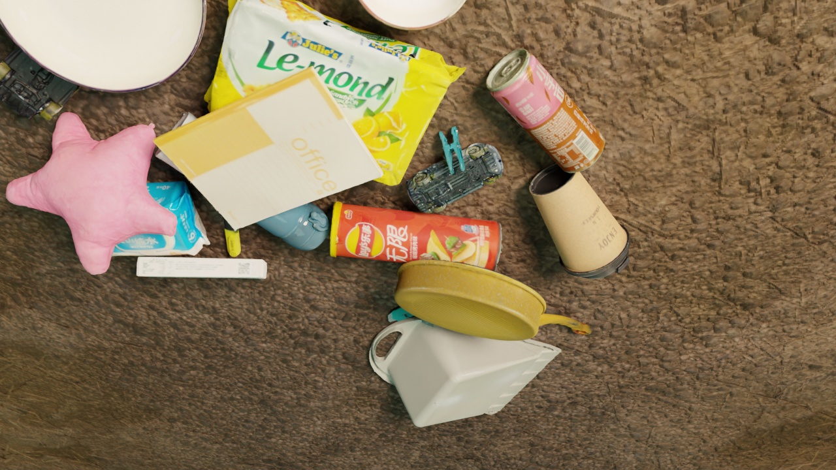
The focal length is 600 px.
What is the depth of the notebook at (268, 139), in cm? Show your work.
Opposite edges: (156, 139), (381, 174)
Physical size parallel to the image plane ≈ 24.8 cm
Apparent size = √((381 − 156)² + (174 − 139)²) = 228 px
Distance = focal length × physical size ÷ apparent size = 600 × 24.8 ÷ 228 = 65.3 cm
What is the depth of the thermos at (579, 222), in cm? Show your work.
Opposite edges: (552, 165), (602, 278)
Physical size parallel to the image plane ≈ 15.3 cm
Apparent size = √((602 − 552)² + (278 − 165)²) = 124 px
Distance = focal length × physical size ÷ apparent size = 600 × 15.3 ÷ 124 = 74.0 cm
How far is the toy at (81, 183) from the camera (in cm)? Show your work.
Opposite edges: (7, 199), (154, 199)
Physical size parallel to the image plane ≈ 17.1 cm
Apparent size = 154 − 7 = 147 px
Distance = focal length × physical size ÷ apparent size = 600 × 17.1 ÷ 147 = 69.8 cm
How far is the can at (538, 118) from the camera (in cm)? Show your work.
Opposite edges: (499, 61), (594, 162)
Physical size parallel to the image plane ≈ 15.1 cm
Apparent size = √((594 − 499)² + (162 − 61)²) = 139 px
Distance = focal length × physical size ÷ apparent size = 600 × 15.1 ÷ 139 = 65.2 cm
